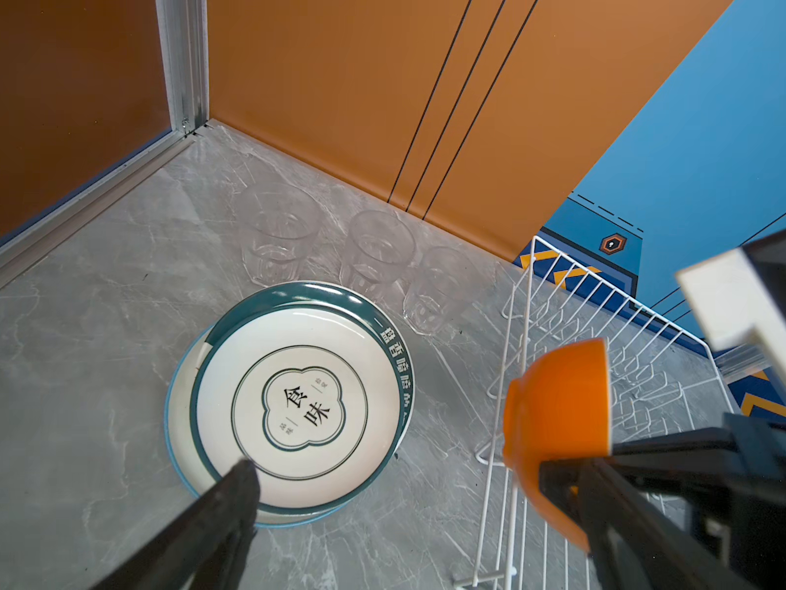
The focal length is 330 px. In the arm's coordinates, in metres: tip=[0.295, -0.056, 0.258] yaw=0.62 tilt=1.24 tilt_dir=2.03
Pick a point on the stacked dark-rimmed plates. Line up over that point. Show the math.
Stacked dark-rimmed plates: pixel (298, 398)
Going straight down, the gripper lands at: (284, 565)
Offset right in the picture ~ -0.021 m (as if seen from straight overhead; perspective puts the point's pixel right of the landing spot)
Offset up in the picture ~ 0.111 m
Picture right, in the arm's axes = (cos(yaw), sin(yaw)) = (cos(0.62), sin(0.62)) = (0.814, 0.581)
Picture up, in the arm's axes = (-sin(yaw), cos(yaw)) = (-0.581, 0.814)
Move = offset right * picture right + offset up * picture up = -0.021 * (0.814, 0.581) + 0.111 * (-0.581, 0.814) = (-0.082, 0.078) m
Goal = tip + move = (0.295, -0.056) + (-0.082, 0.078) = (0.213, 0.022) m
Length of the move = sqrt((-0.082)**2 + 0.078**2) = 0.113 m
Already lined up (within 0.02 m)? 0.113 >= 0.02, so no
